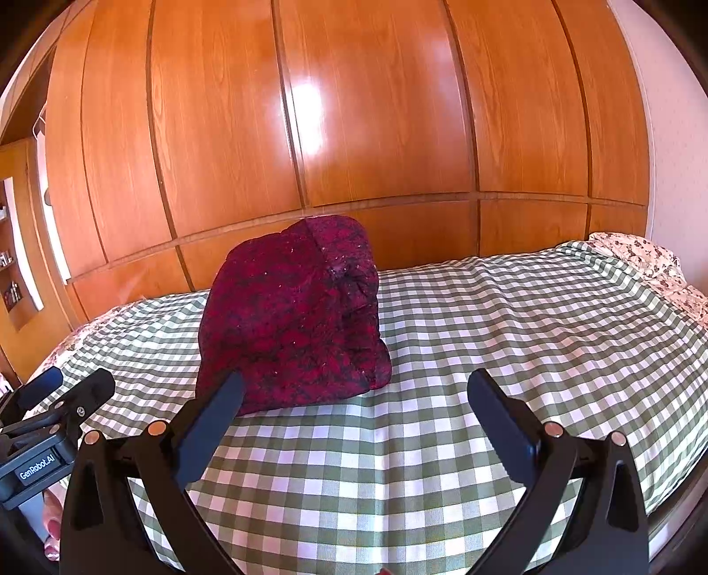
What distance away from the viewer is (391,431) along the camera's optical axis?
0.243 m

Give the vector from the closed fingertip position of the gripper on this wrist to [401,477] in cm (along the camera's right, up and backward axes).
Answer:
(4.1, -12.0, -6.9)

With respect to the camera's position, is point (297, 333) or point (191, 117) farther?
point (191, 117)

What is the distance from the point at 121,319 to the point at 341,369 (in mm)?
727

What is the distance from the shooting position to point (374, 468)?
0.692 ft

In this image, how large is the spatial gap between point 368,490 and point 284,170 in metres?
0.638

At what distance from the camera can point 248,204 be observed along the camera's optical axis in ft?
2.072

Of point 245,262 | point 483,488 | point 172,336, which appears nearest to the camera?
point 483,488

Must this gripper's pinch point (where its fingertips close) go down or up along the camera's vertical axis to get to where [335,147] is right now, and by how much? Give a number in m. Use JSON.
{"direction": "up", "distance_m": 0.380}

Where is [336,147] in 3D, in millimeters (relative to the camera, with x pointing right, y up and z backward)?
(-36, 344, -564)

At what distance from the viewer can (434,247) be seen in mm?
696

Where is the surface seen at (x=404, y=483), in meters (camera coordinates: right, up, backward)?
(0.044, -0.160, -0.192)

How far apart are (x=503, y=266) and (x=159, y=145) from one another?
0.933 m

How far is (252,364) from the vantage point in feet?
0.831

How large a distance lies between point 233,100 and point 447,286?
2.125 feet

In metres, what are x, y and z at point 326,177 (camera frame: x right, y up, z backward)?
(-0.061, 0.281, -0.603)

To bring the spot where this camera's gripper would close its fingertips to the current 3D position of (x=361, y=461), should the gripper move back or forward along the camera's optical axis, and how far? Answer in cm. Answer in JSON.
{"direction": "forward", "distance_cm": 8.8}

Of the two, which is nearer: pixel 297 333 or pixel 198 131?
pixel 297 333

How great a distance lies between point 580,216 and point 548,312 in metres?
0.524

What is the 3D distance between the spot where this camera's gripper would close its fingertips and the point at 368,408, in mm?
169

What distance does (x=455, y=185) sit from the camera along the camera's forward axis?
0.608 m

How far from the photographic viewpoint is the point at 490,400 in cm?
9.1

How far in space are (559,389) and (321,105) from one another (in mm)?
679

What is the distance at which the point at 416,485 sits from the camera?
0.187 metres

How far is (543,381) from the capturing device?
0.814 ft

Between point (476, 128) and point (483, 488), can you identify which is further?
point (476, 128)

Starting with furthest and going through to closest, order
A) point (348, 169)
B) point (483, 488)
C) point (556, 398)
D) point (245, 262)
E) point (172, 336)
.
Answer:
point (348, 169), point (172, 336), point (245, 262), point (556, 398), point (483, 488)
